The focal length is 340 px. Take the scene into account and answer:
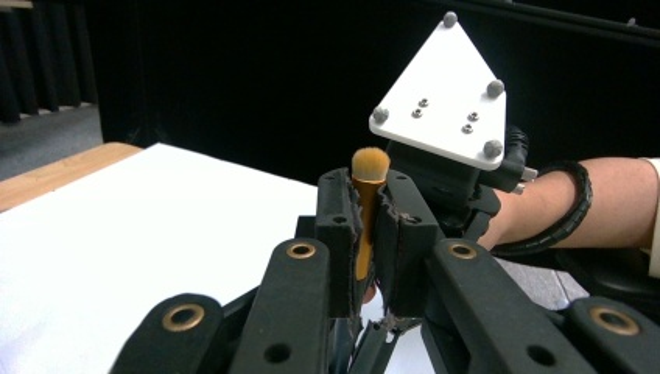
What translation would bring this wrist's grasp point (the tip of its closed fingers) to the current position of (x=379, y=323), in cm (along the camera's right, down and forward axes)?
(1.2, 5.3, 3.8)

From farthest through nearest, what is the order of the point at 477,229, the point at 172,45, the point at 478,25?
1. the point at 172,45
2. the point at 478,25
3. the point at 477,229

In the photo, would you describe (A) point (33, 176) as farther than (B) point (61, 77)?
No

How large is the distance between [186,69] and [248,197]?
1.032m

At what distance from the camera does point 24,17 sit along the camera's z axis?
5.831 ft

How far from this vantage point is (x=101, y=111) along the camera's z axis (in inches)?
51.62

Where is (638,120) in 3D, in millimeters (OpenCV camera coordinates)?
(882, -191, 959)

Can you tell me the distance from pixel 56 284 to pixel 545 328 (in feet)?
1.297

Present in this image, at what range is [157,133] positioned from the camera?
1442mm

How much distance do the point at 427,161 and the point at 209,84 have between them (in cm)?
131.6

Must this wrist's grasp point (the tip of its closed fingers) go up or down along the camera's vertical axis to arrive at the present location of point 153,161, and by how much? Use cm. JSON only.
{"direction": "up", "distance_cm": 5.0}

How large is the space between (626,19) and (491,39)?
14.36 inches

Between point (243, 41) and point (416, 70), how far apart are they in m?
1.195

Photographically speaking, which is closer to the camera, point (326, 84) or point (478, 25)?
point (478, 25)

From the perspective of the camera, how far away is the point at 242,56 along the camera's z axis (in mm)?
1222

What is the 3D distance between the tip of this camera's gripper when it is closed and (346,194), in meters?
0.021

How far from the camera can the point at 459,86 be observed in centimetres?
14.6

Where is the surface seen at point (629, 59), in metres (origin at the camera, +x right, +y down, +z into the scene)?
(0.808, -0.344, 0.907)

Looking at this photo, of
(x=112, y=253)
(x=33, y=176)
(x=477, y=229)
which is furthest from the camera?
(x=33, y=176)

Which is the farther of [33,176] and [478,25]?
[478,25]

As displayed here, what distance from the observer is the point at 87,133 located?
193.1cm

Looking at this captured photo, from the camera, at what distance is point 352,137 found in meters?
1.207

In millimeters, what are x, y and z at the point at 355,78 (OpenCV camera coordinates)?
(85, -361, 1121)

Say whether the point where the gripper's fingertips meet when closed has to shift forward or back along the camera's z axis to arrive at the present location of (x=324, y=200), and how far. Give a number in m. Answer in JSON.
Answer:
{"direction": "back", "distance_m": 0.022}

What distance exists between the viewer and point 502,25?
946mm

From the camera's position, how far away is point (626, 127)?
3.189 ft

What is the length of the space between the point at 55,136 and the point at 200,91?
1104 mm
